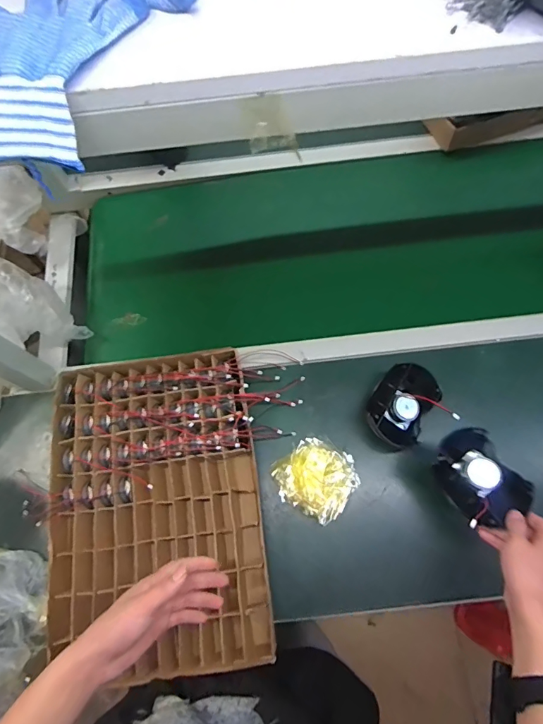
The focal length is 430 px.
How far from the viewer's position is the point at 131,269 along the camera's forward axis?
2.910 feet

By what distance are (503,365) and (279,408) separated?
15.69 inches

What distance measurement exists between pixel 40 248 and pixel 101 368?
380mm

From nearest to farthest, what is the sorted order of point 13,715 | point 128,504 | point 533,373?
1. point 13,715
2. point 128,504
3. point 533,373

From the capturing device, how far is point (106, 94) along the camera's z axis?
310 mm

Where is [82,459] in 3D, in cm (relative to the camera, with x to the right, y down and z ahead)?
(-30.3, 15.6, 68.1)

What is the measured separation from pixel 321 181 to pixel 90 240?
532 mm

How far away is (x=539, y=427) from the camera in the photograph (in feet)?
2.516

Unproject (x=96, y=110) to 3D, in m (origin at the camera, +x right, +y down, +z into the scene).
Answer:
(-0.129, -0.186, 0.314)

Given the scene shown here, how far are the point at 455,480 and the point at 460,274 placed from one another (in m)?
0.503

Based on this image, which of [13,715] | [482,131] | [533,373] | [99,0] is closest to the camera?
[99,0]

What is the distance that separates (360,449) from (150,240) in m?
0.625

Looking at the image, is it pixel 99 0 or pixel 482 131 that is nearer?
pixel 99 0

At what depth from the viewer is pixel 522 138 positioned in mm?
895

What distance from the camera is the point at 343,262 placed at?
939 mm

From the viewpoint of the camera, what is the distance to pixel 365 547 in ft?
2.217

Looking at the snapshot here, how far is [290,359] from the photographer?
0.766m

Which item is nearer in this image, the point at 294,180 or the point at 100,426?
the point at 100,426

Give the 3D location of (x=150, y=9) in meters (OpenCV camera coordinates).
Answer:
(-0.094, -0.273, 0.330)

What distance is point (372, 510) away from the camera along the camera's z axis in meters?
0.683

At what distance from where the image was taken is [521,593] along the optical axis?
18.56 inches

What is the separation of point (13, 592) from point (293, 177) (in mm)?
906

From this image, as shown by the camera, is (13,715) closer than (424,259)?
Yes
